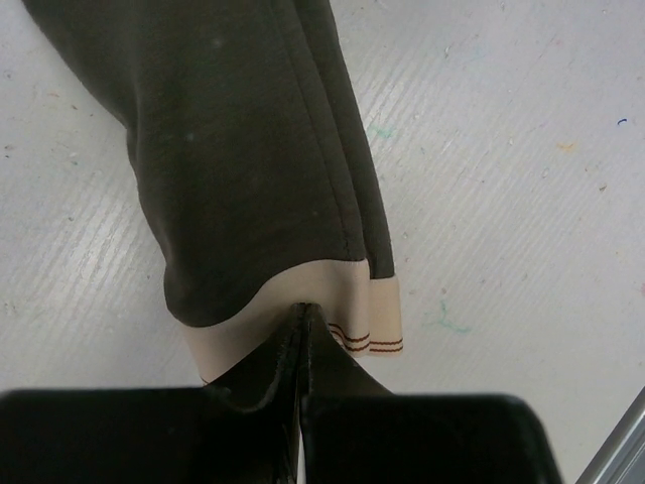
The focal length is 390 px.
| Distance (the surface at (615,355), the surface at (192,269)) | 23.1cm |
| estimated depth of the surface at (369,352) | 16.3cm |
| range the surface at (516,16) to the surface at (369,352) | 14.8cm |
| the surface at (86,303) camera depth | 13.8cm |
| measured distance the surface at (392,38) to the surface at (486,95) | 4.6cm |
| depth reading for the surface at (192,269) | 13.9cm |
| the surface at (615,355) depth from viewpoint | 21.9cm |
